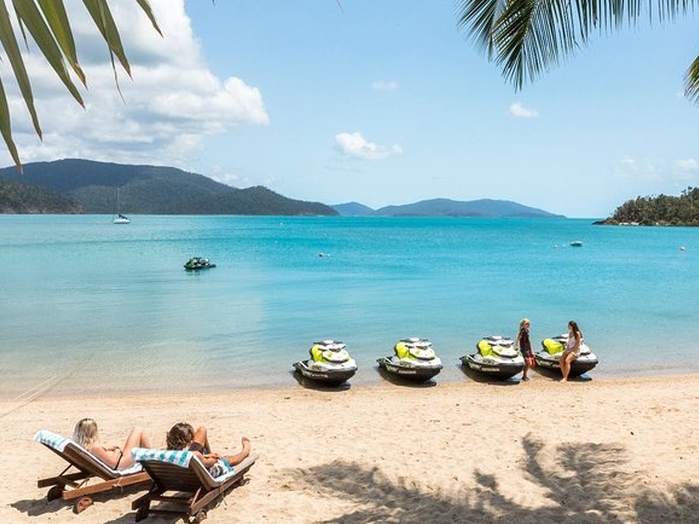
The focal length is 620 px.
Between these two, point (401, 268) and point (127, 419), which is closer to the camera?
point (127, 419)

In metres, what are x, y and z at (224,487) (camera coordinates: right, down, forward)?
(-1.30, 2.34, 6.44)

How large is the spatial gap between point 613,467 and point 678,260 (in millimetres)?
53214

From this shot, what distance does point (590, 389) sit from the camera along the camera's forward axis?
12473mm

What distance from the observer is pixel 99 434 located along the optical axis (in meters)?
9.49

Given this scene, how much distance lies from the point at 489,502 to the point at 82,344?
1520 cm

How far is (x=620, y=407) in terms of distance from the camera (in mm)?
10281

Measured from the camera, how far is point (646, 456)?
24.8 ft

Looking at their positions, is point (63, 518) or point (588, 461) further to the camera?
point (588, 461)

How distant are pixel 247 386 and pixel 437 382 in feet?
13.7

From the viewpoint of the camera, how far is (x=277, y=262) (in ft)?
166

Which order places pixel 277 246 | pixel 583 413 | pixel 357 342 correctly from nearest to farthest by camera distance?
pixel 583 413
pixel 357 342
pixel 277 246

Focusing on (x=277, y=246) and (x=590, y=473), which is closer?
(x=590, y=473)

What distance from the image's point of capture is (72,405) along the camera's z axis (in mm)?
11955

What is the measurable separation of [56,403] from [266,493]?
7336 mm

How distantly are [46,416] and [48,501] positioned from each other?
468cm

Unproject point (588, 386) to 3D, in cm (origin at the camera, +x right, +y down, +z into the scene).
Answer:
(497, 259, 1283)

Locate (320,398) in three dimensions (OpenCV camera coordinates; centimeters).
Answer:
(-56, 265, 1204)

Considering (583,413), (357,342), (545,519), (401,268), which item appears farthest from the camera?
(401,268)

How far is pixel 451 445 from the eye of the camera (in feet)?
27.4

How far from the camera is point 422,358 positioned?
42.7ft

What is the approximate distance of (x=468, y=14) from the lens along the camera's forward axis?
566 centimetres

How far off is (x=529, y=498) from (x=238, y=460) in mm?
3187
